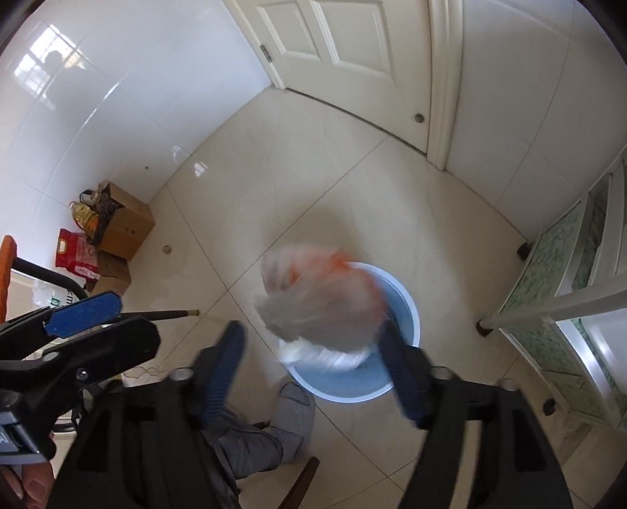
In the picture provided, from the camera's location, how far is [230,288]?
2.696ft

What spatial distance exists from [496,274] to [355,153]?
632mm

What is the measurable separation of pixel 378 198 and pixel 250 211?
461 millimetres

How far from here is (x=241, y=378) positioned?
71.3cm

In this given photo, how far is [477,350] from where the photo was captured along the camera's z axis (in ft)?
1.800

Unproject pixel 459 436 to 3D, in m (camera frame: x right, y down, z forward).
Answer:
(0.043, 0.052, 0.048)

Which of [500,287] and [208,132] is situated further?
[208,132]

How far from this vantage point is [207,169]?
1050mm

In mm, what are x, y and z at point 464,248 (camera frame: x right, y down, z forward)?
(449, -20, 644)

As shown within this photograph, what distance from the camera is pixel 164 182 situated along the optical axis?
1146 millimetres

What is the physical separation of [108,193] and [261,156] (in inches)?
29.53

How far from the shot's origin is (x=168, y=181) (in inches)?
44.59

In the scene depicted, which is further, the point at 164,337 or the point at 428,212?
the point at 164,337

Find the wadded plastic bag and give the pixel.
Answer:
(318, 300)

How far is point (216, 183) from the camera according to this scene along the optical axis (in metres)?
0.999

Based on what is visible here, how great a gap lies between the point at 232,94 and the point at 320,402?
140.7 centimetres

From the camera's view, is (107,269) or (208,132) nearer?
(107,269)

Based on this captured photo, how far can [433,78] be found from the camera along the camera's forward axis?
443 millimetres
